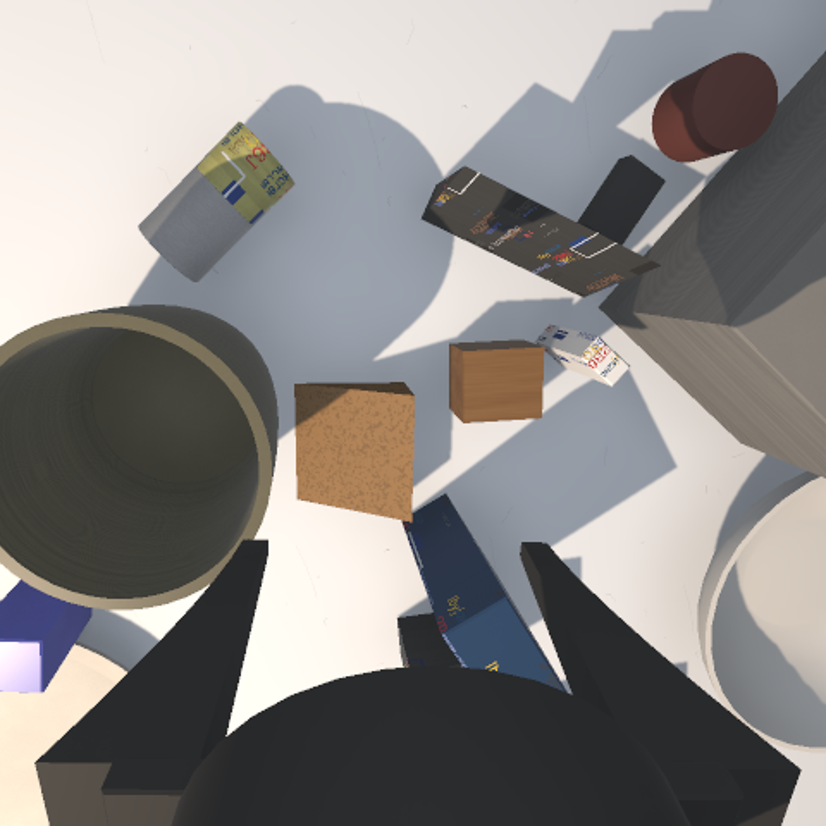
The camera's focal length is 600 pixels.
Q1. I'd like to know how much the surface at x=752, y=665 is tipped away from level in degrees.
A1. 37

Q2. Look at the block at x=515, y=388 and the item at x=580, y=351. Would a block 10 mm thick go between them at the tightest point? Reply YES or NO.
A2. NO

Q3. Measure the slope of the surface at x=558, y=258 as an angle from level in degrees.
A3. 73

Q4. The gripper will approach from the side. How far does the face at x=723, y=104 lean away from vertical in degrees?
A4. 90

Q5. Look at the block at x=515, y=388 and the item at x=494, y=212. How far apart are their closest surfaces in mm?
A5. 31

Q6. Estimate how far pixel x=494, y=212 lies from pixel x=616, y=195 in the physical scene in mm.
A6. 68

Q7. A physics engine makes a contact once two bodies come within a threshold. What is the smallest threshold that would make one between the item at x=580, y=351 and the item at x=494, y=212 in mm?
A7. 18

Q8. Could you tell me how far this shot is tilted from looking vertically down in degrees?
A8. 17

